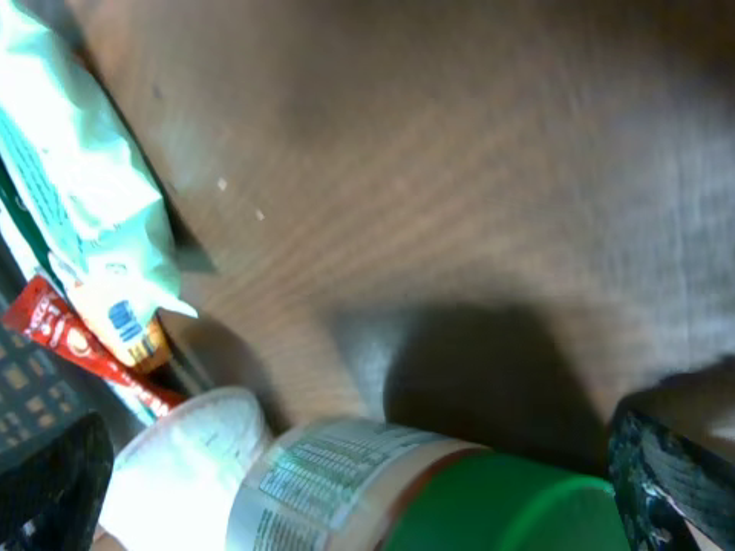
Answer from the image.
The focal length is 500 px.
Operator: I'd like the distance from the camera to the point at (179, 329).
Robot: 10.5 inches
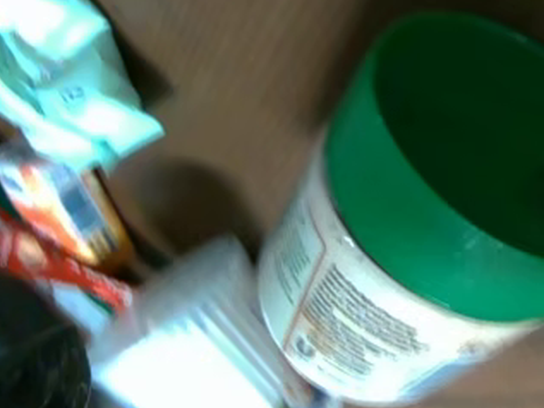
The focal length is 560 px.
Operator: I'd like the distance from the camera to the point at (529, 254).
Robot: 3.4 inches
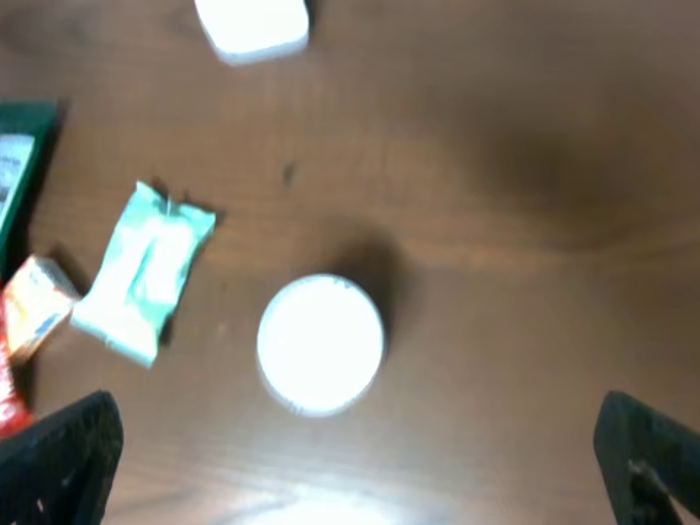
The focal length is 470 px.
Operator: I'd like the distance from the camera to the point at (498, 76).
Robot: 15.7 inches
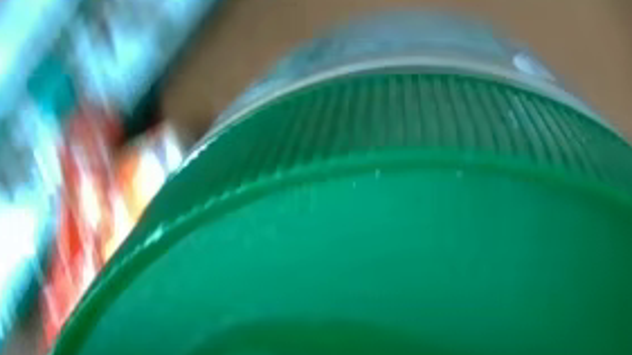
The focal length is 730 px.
Operator: I'd like the distance from the camera to the point at (178, 77).
Robot: 17.4 inches
